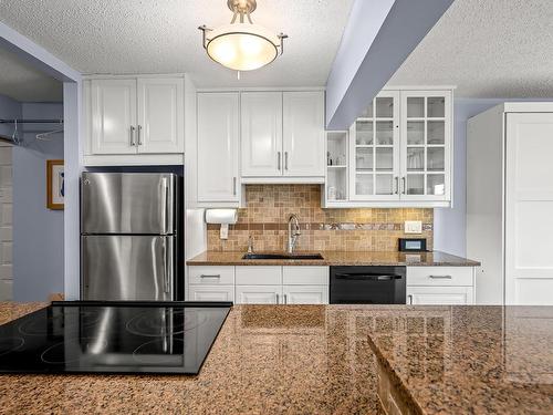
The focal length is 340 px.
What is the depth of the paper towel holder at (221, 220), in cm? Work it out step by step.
Opposite edges: (204, 219), (237, 219)
True size ≈ 30.1 cm
Size in pixels = 237 − 204 = 33 px
Distance from the camera = focal length × true size ÷ size in pixels = 340 × 30.1 ÷ 33 = 310.1 cm
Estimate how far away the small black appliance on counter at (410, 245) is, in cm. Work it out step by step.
Opposite edges: (398, 245), (426, 245)
True size ≈ 26.1 cm
Size in pixels = 426 − 398 = 28 px
Distance from the camera = focal length × true size ÷ size in pixels = 340 × 26.1 ÷ 28 = 316.9 cm
